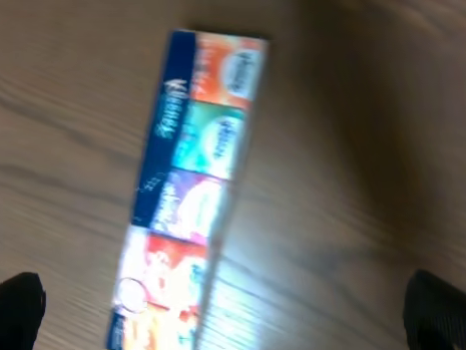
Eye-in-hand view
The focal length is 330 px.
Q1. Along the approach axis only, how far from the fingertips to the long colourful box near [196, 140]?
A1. Something like 16.1 centimeters.

